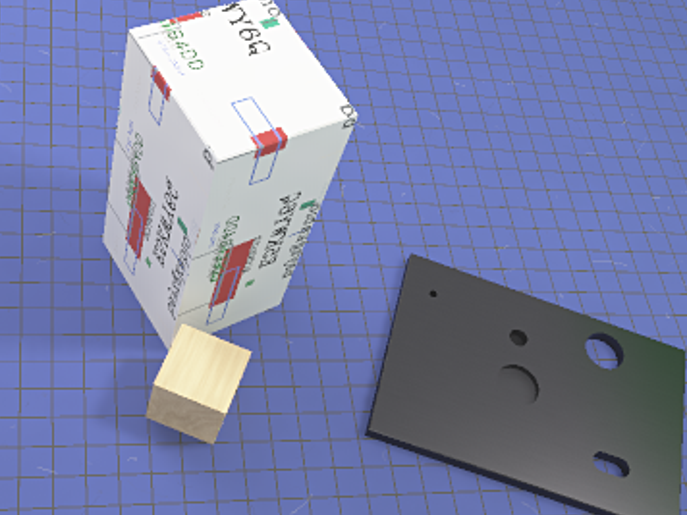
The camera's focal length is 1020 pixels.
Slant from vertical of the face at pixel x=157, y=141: 0°
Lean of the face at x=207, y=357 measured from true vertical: 90°
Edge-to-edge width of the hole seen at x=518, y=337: 1.1 cm
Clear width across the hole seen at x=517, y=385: 2.6 cm
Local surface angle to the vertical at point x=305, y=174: 0°
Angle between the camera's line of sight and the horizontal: 52°
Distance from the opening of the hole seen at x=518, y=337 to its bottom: 0.6 cm
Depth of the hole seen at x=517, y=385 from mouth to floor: 0.4 cm
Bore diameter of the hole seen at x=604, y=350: 2.4 cm
